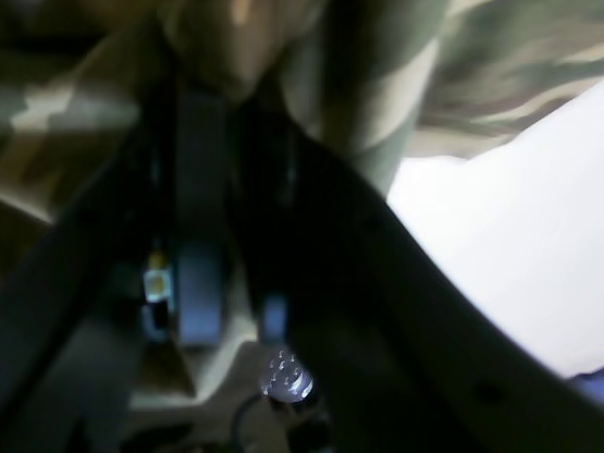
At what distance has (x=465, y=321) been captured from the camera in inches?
2.72

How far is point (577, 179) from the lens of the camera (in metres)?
0.406

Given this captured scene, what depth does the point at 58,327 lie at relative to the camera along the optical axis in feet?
0.212

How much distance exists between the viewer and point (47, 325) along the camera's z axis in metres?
0.064

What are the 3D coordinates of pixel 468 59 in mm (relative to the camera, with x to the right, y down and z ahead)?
(56, -57, 207)

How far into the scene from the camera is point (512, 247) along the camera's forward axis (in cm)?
46.3

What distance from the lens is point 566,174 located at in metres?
0.396

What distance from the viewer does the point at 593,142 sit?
1.227ft

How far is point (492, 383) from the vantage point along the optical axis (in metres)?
0.062

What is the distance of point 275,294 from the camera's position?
0.097 metres
